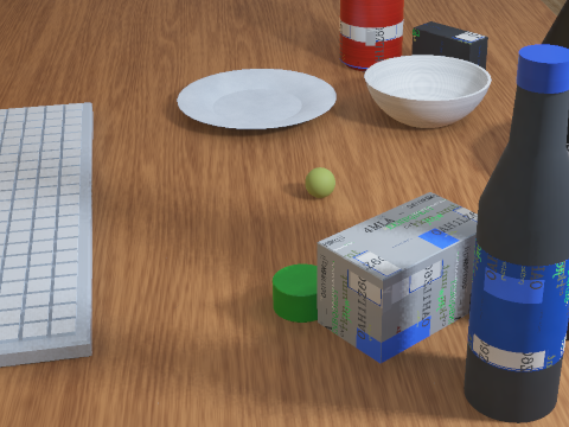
Prompt: Which of the ball at pixel <320, 183> or the plate at pixel <256, 99> is the shorter distance from the camera?
Response: ball

Prompt: Tell me how far it is between the spot at pixel <491, 393> and the ball at pixel <320, 183>. Give it in millimetres.
Response: 306

Prompt: What distance is the bowl at pixel <427, 85> from the camera at? Give it in millimetres.
Response: 1070

Prompt: ok so the spot at pixel <71, 112> and the spot at pixel <491, 393>, which one is further away from the camera in this shot
Response: spot at pixel <71, 112>

Prompt: Check which of the spot at pixel <1, 136> and the keyboard at pixel <6, 248> is farther from the camera.
Response: spot at pixel <1, 136>

Prompt: Give me the depth of the spot at pixel <225, 59>. Give it in millimetres.
Response: 1201

Prompt: From the camera, how far is the spot at pixel <294, 114>? Give it in millimetres.
Response: 1040

Prompt: How far is the spot at pixel <426, 37> from me, looking through this camera? Give it in millimetres.
Response: 1125

